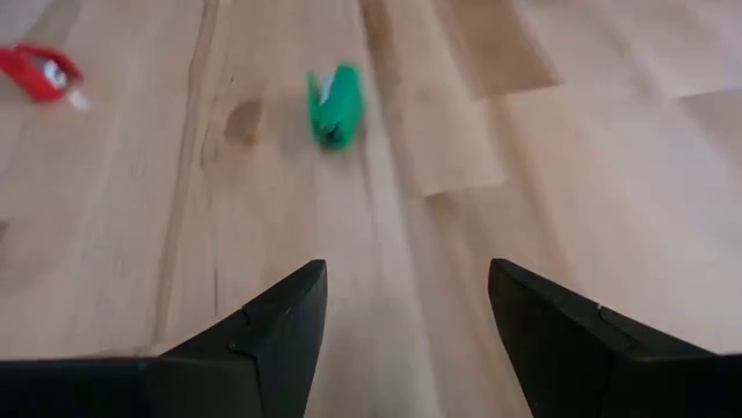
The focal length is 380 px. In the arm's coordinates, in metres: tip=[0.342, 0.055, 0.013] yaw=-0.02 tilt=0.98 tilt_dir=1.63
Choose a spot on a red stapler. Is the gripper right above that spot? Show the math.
Red stapler: pixel (42, 67)
Spot straight below the gripper: (416, 307)
Gap right in the picture ≈ -0.196 m
Gap up in the picture ≈ 0.133 m
Picture right, in the arm's axes = (cos(yaw), sin(yaw)) = (cos(-0.02), sin(-0.02)) = (1.000, -0.020)
Picture up, in the arm's axes = (-sin(yaw), cos(yaw)) = (0.020, 1.000)
Move = gap right · picture right + gap up · picture up = -0.196 · (1.000, -0.020) + 0.133 · (0.020, 1.000) = (-0.193, 0.137) m
Target = tip + move = (0.342, 0.055) + (-0.193, 0.137) = (0.149, 0.192) m
Length of the move = √((-0.193)² + 0.137²) = 0.237 m
Lined up (within 0.02 m)? 0.237 ≥ 0.02, so no
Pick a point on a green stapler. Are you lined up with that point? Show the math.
Green stapler: pixel (335, 105)
Spot straight below the gripper: (416, 307)
Gap right in the picture ≈ -0.030 m
Gap up in the picture ≈ 0.085 m
Picture right, in the arm's axes = (cos(yaw), sin(yaw)) = (cos(-0.02), sin(-0.02)) = (1.000, -0.020)
Picture up, in the arm's axes = (-sin(yaw), cos(yaw)) = (0.020, 1.000)
Move = gap right · picture right + gap up · picture up = -0.030 · (1.000, -0.020) + 0.085 · (0.020, 1.000) = (-0.028, 0.086) m
Target = tip + move = (0.342, 0.055) + (-0.028, 0.086) = (0.314, 0.141) m
Length of the move = √((-0.028)² + 0.086²) = 0.090 m
Lined up (within 0.02 m)? 0.090 ≥ 0.02, so no
